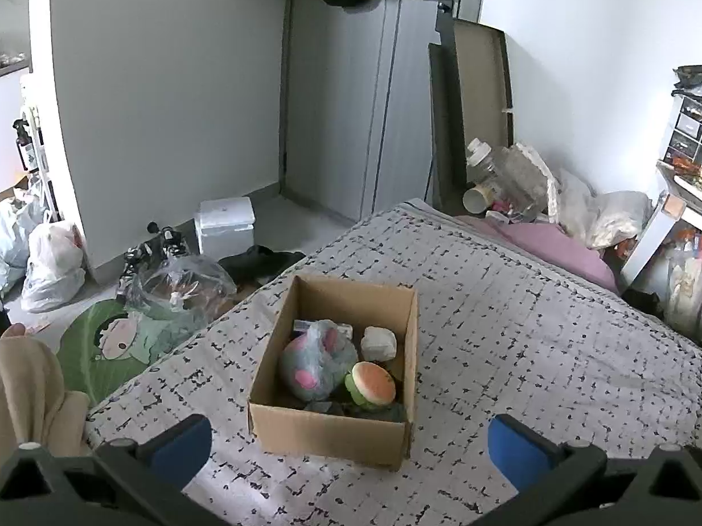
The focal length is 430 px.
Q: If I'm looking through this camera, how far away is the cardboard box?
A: About 0.383 m
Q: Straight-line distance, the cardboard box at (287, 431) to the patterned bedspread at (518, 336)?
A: About 0.372 m
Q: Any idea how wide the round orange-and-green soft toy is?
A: About 0.047 m
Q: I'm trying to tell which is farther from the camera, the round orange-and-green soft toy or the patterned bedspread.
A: The patterned bedspread
